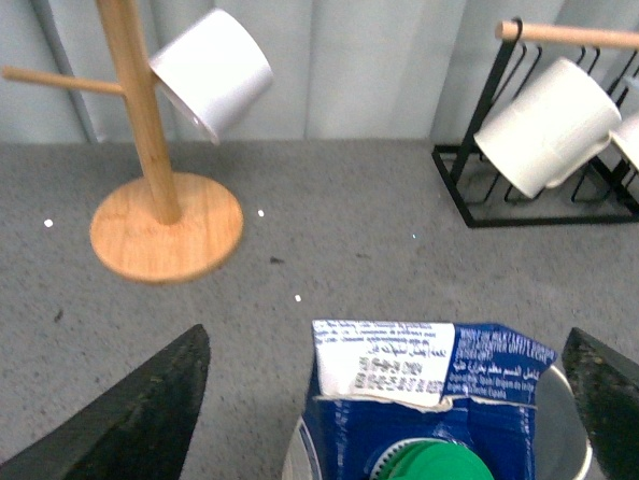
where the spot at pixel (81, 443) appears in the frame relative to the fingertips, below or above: Below
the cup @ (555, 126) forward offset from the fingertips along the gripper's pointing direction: 297 millimetres
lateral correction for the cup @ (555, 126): Right
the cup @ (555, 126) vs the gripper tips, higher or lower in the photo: Higher
